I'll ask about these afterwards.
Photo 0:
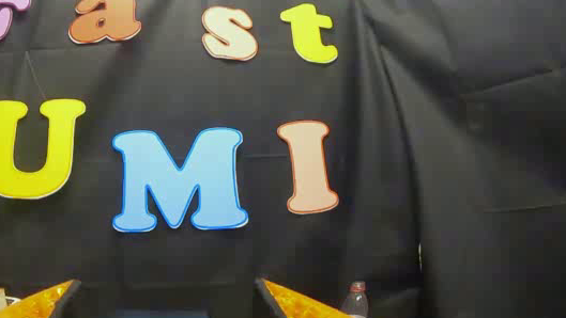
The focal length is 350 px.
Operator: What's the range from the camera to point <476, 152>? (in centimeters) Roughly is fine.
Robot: 86cm
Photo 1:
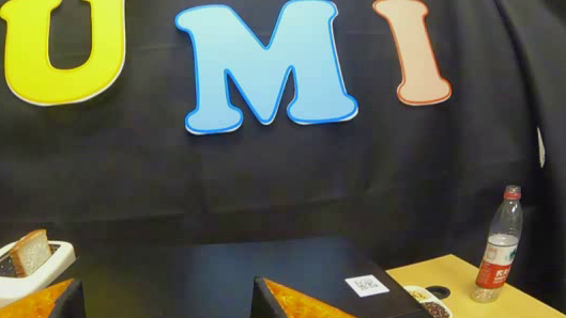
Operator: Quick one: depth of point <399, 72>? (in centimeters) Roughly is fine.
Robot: 75cm
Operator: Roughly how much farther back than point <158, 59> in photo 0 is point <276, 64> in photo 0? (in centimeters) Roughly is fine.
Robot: 15cm
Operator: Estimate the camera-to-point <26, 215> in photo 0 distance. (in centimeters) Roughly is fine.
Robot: 69cm
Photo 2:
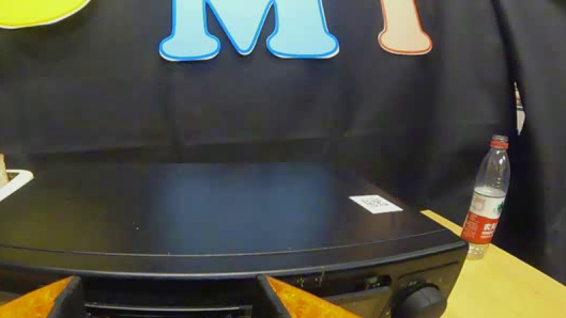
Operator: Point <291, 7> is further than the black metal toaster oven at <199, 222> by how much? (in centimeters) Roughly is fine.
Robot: 42cm
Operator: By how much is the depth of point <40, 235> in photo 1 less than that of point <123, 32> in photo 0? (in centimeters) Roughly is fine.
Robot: 55cm
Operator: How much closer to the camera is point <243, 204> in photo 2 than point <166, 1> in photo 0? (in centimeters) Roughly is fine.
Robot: 80cm
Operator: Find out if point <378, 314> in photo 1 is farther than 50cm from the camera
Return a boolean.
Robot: false
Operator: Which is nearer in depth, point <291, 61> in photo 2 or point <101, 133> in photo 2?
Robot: point <101, 133> in photo 2
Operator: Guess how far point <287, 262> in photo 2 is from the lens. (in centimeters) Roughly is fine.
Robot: 17cm
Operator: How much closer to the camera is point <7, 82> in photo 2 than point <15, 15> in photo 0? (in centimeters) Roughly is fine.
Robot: 37cm
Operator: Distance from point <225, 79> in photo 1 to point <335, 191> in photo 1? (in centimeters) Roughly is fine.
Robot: 33cm
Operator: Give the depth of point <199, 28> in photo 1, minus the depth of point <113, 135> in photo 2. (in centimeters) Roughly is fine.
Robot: 9cm
